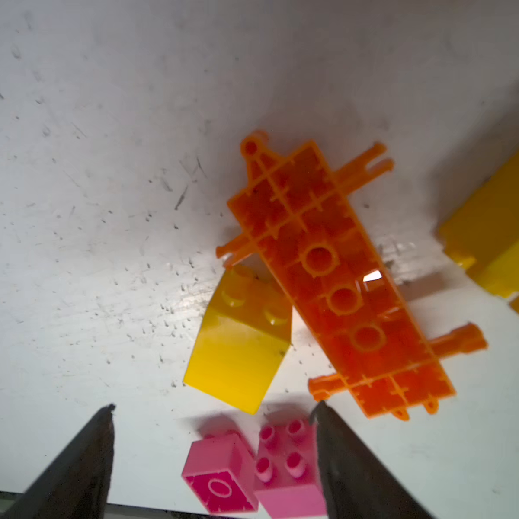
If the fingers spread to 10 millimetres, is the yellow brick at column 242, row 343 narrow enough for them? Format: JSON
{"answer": false}
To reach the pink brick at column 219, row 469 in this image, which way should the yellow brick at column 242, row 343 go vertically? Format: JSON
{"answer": "down"}
